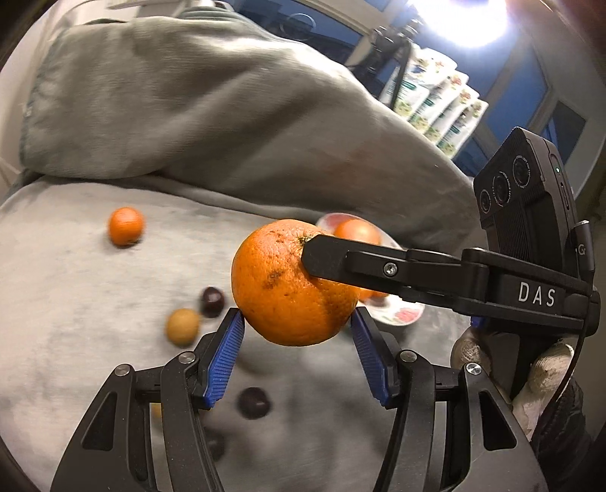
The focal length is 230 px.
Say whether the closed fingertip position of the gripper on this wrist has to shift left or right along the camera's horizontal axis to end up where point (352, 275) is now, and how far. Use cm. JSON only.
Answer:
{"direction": "right", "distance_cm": 2.2}

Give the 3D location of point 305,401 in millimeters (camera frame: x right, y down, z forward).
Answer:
(6, 119, 158)

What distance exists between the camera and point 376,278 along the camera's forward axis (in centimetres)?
8.6

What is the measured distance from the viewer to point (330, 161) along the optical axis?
0.854 ft

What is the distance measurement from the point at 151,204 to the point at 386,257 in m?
0.242

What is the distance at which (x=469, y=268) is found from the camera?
0.052m

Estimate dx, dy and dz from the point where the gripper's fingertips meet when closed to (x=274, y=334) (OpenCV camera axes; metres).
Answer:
(-0.012, 0.005, -0.023)

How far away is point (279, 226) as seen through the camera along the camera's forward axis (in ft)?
0.395

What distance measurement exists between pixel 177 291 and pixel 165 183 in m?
0.142

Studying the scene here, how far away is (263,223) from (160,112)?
18.0cm

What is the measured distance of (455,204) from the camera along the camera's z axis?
0.378 meters

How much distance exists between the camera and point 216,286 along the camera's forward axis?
7.67 inches

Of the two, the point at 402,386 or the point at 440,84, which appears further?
the point at 440,84

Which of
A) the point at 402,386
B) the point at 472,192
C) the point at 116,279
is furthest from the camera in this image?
the point at 472,192

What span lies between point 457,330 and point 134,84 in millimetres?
564

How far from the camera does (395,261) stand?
79 mm

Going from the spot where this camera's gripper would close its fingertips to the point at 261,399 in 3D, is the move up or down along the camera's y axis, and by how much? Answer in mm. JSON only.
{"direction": "down", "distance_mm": 65}

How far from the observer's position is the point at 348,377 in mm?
188

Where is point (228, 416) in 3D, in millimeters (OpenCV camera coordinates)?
(-48, 114, 127)

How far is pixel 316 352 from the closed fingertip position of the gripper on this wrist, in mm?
86

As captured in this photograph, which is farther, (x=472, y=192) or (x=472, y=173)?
(x=472, y=173)

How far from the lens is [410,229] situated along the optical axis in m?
0.406

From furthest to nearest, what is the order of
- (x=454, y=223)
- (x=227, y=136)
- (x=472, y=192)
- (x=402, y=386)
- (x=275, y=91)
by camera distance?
(x=454, y=223), (x=472, y=192), (x=227, y=136), (x=275, y=91), (x=402, y=386)

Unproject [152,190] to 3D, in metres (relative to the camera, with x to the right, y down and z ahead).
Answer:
(-0.173, -0.073, 0.230)

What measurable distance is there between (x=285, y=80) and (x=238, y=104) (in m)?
0.052

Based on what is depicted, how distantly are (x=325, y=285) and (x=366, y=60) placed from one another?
1.158 ft
